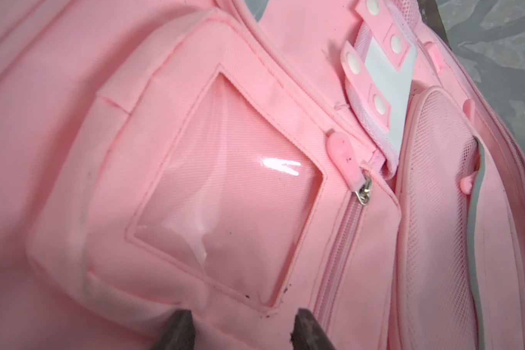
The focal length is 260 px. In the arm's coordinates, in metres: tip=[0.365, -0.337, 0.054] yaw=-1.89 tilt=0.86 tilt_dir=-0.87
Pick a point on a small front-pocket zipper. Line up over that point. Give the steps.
Small front-pocket zipper: pixel (340, 150)
Spot straight below the gripper: (230, 317)
Offset right in the picture: about 0.059 m
Offset up in the picture: about 0.072 m
Picture right, in the arm's axes = (cos(yaw), sin(yaw)) = (cos(-1.89), sin(-1.89)) = (-0.314, -0.949)
Picture up, in the arm's axes = (-sin(yaw), cos(yaw)) = (0.949, -0.314)
Move = offset right * picture right + offset up * picture up = 0.059 * (-0.314, -0.949) + 0.072 * (0.949, -0.314) = (0.050, -0.079) m
New position = tip + move = (0.365, -0.337) + (0.050, -0.079) = (0.415, -0.416) m
Distance to move = sqrt(0.050^2 + (-0.079)^2) = 0.093 m
Lined up to begin with (within 0.02 m)? 0.093 >= 0.02, so no
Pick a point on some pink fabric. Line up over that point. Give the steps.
Pink fabric: pixel (106, 108)
Spot straight below the gripper: (230, 317)
Offset right in the picture: about -0.052 m
Offset up in the picture: about 0.065 m
Picture right, in the arm's axes = (cos(yaw), sin(yaw)) = (cos(-1.89), sin(-1.89)) = (-0.314, -0.949)
Picture up, in the arm's axes = (-sin(yaw), cos(yaw)) = (0.949, -0.314)
Move = offset right * picture right + offset up * picture up = -0.052 * (-0.314, -0.949) + 0.065 * (0.949, -0.314) = (0.078, 0.029) m
New position = tip + move = (0.365, -0.337) + (0.078, 0.029) = (0.443, -0.308) m
Distance to move = sqrt(0.078^2 + 0.029^2) = 0.083 m
Lined up to begin with (within 0.02 m)? 0.083 >= 0.02, so no
